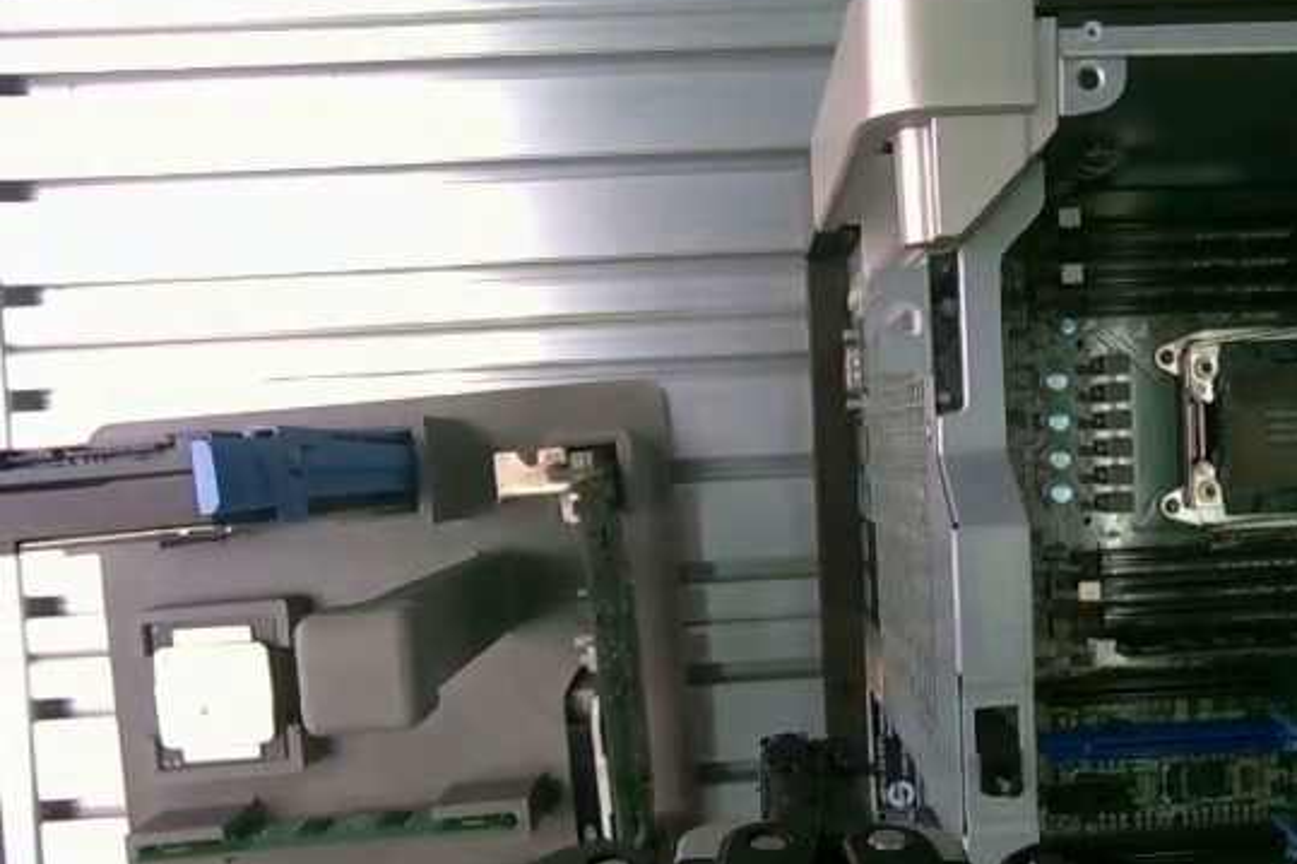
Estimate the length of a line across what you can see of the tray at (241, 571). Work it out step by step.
True span: about 21.5 cm
Edges: (116, 697), (679, 648)
Apparent span = sqrt((679 - 116)^2 + (697 - 648)^2) = 565 px
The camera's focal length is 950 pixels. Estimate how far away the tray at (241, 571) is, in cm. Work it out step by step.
Depth = focal length * true span / apparent span = 950 * 21.5 / 565 = 36.2 cm
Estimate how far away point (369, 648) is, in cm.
22.3
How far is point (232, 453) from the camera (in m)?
0.206
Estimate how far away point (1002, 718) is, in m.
0.205
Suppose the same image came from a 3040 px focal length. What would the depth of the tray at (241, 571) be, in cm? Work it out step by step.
Depth = focal length * true span / apparent span = 3040 * 21.5 / 565 = 115.7 cm
